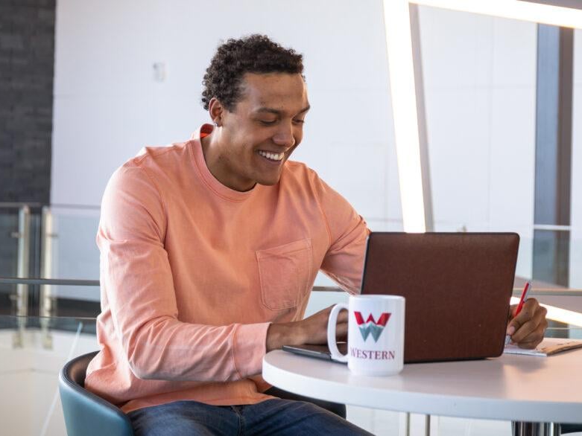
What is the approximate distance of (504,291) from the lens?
4.78ft

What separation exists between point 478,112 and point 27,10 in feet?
15.8

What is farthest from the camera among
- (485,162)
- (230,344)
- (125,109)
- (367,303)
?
(125,109)

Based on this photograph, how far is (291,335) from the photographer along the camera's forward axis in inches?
57.3

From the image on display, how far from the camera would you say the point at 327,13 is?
8940mm

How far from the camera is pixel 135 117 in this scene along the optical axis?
32.9 ft

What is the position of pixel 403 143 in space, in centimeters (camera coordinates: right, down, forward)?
(37, -24, 324)

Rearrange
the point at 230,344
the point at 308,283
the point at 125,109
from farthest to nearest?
the point at 125,109 > the point at 308,283 > the point at 230,344

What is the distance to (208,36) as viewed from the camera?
9.55m

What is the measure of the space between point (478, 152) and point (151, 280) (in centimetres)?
701

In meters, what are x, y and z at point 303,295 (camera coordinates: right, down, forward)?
(0.02, 0.14, 1.82)

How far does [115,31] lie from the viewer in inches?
401

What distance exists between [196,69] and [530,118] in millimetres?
3327

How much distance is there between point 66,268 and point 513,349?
6292 mm

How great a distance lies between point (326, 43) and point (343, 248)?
23.7 feet

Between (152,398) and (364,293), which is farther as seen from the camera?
(152,398)

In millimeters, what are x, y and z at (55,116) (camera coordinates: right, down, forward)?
(-2494, -1077, 10506)

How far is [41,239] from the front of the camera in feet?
24.4

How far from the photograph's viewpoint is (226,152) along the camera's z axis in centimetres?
179

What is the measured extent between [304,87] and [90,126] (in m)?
8.83

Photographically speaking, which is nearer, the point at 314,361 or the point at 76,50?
the point at 314,361

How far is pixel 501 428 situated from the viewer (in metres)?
2.38

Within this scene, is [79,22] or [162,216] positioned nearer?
[162,216]
